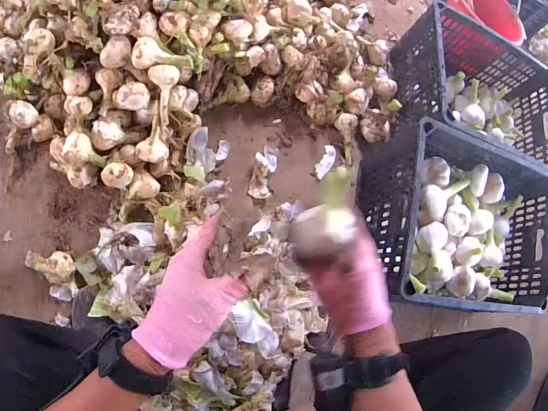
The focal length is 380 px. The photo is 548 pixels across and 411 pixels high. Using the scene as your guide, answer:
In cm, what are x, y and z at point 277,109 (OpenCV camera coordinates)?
(0.9, -19.6, 77.9)

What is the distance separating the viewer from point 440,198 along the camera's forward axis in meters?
0.665

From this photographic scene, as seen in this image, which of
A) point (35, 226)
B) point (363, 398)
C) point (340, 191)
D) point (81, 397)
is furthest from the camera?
point (340, 191)

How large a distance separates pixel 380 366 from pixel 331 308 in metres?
0.086

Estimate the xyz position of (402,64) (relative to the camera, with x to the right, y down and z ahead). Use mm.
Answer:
(322, -313, 832)

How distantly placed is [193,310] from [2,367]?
0.185 metres

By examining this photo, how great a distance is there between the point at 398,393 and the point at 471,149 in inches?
19.04

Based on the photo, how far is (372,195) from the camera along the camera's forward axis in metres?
0.751

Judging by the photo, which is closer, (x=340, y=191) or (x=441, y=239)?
(x=441, y=239)

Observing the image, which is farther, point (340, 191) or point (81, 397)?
point (340, 191)

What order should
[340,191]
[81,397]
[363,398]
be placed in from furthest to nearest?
[340,191], [363,398], [81,397]

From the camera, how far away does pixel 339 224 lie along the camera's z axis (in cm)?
38.9

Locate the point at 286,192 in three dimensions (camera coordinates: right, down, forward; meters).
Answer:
(0.026, -0.025, 0.763)

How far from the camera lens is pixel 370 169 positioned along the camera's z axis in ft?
2.549

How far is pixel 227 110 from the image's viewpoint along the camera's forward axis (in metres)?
0.763

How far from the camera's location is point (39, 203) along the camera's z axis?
63.1 centimetres

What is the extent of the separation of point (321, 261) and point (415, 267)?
1.219ft

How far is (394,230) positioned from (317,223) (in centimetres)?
30.1

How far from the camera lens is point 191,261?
29.9 centimetres

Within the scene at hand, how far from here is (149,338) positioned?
0.267 metres

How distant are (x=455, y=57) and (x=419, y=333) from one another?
637 millimetres

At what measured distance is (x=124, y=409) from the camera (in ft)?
0.866
